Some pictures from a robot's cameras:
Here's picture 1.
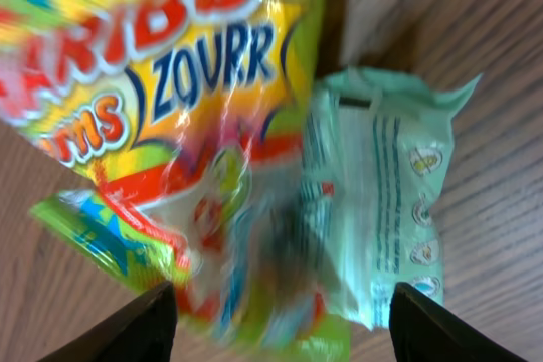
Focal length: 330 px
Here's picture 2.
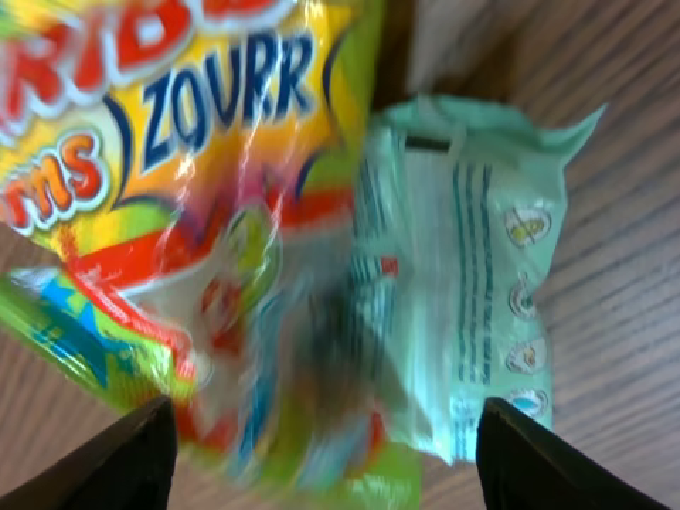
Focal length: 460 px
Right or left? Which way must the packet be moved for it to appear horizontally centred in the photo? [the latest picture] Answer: left
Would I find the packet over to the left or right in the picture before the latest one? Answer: right
